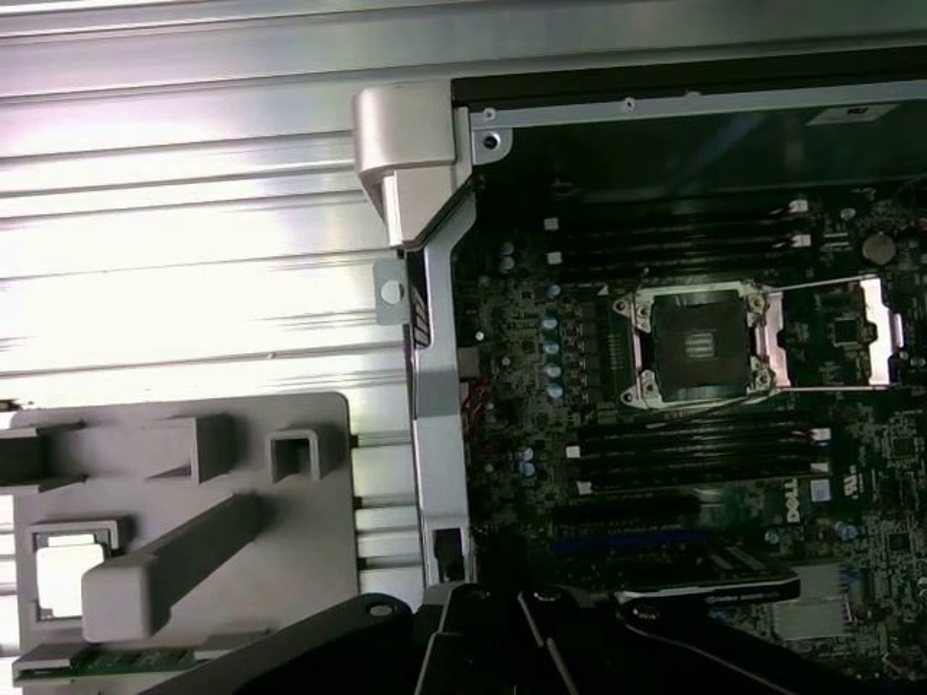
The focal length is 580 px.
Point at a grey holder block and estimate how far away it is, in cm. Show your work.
Pixel: (207, 462)
Endpoints: (187, 417), (190, 479)
Span in pixels = √((190 - 187)² + (479 - 417)²) = 62 px
Physical span ≈ 3.6 cm
Distance from the camera = focal length × physical span / span in pixels = 580 × 3.6 / 62 = 33.7 cm
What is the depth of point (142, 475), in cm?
36.3
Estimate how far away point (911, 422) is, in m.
0.349
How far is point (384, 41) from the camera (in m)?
0.370
